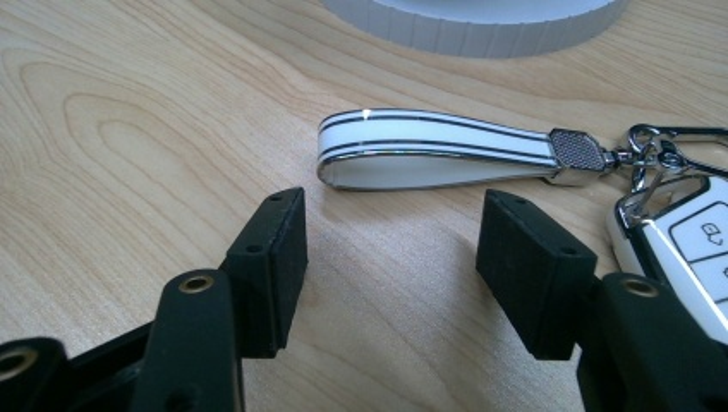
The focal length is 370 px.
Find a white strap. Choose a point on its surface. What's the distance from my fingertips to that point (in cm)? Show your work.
Where the fingertips would meet: pixel (392, 227), depth ≈ 11.2 cm
White strap: pixel (387, 148), depth ≈ 10.3 cm
Forward = object depth − fingertip depth = 10.3 − 11.2 = -0.9 cm
Right of the fingertips ≈ -0.2 cm
Down from the fingertips ≈ -2.2 cm
Total distance = √(forward² + right² + down²) = √((-0.9)² + (-0.2)² + (-2.2)²) = 2.4 cm
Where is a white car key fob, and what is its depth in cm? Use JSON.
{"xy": [668, 236], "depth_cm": 9.7}
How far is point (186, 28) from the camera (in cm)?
16.0
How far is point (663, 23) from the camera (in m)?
0.165
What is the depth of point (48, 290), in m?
0.103
